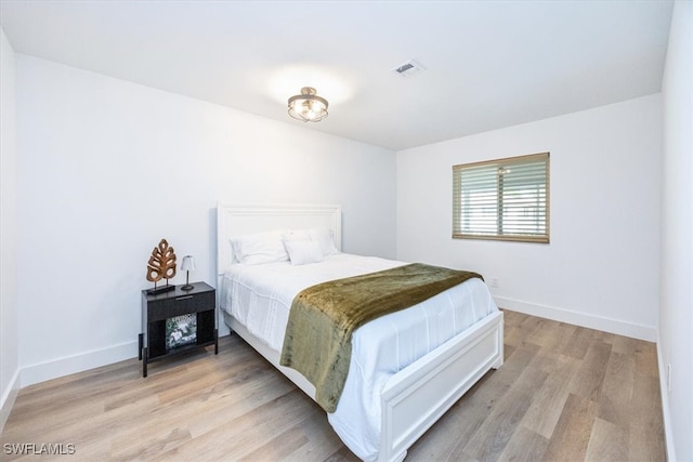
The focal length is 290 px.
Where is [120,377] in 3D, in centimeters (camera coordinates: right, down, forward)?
(-174, 113, 222)

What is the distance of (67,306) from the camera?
88.4 inches

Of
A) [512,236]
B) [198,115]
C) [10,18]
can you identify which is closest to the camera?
[10,18]

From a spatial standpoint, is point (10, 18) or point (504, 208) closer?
point (10, 18)

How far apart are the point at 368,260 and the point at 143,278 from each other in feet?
6.97

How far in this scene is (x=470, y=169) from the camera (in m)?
4.09

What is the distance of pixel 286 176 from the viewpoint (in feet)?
11.6

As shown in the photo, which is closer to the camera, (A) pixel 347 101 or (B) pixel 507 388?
(B) pixel 507 388

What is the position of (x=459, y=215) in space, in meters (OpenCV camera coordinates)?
(1.67, -0.22, 4.24)

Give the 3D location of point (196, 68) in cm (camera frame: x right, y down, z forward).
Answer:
(-118, -128, 227)

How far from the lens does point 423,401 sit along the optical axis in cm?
160

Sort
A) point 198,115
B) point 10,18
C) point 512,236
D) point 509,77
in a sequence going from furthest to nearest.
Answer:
point 512,236 → point 198,115 → point 509,77 → point 10,18

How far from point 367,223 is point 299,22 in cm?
311

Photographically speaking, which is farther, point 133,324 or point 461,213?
point 461,213

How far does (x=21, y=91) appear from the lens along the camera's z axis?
81.3 inches

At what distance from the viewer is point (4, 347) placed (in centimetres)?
178

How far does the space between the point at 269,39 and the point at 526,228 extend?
11.4 ft

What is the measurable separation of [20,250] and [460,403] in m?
3.26

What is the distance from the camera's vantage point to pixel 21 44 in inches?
77.0

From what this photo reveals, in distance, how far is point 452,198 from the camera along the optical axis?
4277mm

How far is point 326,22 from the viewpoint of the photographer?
67.9 inches

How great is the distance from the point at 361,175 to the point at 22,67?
11.5 feet

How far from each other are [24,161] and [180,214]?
106 cm
